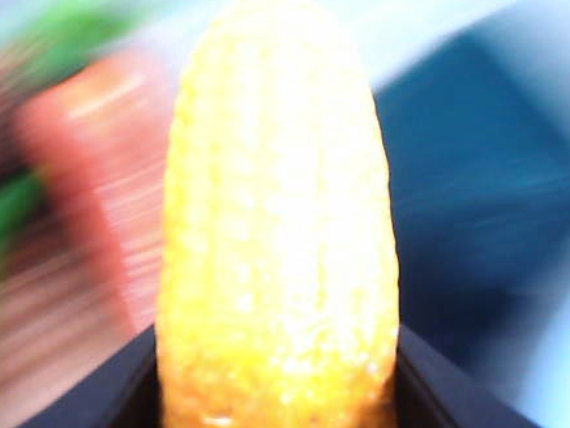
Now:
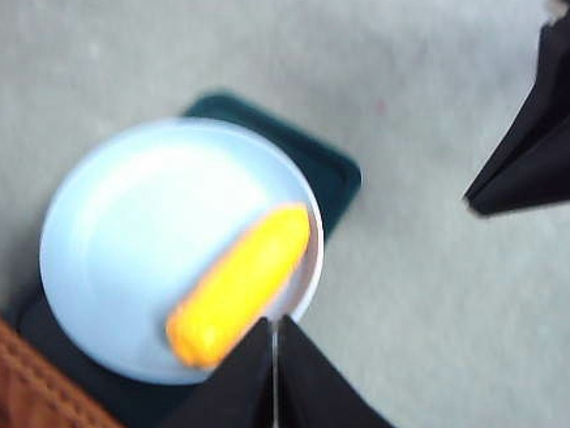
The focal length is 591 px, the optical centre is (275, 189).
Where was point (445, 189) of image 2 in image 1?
out of view
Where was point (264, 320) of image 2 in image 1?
on the gripper
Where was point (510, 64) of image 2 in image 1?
out of view
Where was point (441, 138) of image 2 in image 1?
out of view
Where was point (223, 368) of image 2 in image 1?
on the gripper
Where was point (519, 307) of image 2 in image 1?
out of view
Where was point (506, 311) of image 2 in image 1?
out of view
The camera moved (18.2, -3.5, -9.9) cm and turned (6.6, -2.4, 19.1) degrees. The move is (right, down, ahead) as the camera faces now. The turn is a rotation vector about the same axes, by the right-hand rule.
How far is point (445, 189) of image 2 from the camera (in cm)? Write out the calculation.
Same point in image 1: out of view, so can't triangulate
Depth ≈ 50.0 cm
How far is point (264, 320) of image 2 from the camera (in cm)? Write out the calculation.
Same point in image 1: it moves with the camera, so can't triangulate
Depth ≈ 11.8 cm
